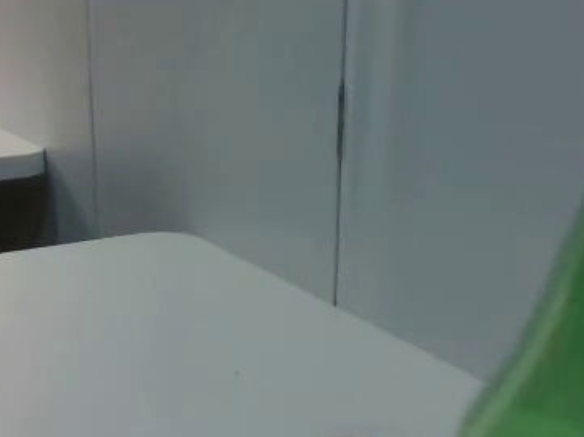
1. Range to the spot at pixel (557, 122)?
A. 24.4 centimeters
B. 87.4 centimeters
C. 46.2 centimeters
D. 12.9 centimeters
C. 46.2 centimeters
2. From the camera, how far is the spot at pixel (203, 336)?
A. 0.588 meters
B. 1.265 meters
A. 0.588 meters
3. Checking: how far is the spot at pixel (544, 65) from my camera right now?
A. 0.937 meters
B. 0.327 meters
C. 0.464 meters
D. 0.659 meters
C. 0.464 meters
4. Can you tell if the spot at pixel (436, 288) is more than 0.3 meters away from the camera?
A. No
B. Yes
B. Yes
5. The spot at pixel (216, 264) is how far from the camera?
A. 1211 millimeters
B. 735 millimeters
B. 735 millimeters
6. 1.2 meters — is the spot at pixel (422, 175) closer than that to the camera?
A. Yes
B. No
A. Yes
